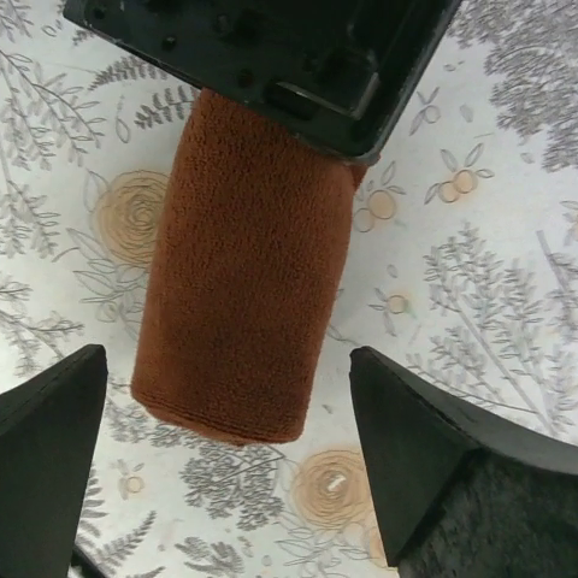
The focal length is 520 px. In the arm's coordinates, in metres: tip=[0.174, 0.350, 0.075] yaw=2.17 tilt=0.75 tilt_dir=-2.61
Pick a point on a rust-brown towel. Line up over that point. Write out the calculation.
Rust-brown towel: at (252, 246)
Going straight down, the gripper lands at: (225, 345)
Gap right in the image ≈ 0.008 m
Gap up in the image ≈ 0.031 m
Image right, in the arm's axes = (cos(yaw), sin(yaw)) = (cos(2.17), sin(2.17)) = (-0.564, 0.826)
Image up, in the arm's axes = (-sin(yaw), cos(yaw)) = (-0.826, -0.564)
Move = gap right × image right + gap up × image up = 0.008 × (-0.564, 0.826) + 0.031 × (-0.826, -0.564) = (-0.030, -0.011) m
New position = tip + move = (0.174, 0.350) + (-0.030, -0.011) = (0.144, 0.339) m
Distance to move = √((-0.030)² + (-0.011)²) = 0.032 m
Lined up before moving (within 0.02 m)? 0.032 ≥ 0.02, so no
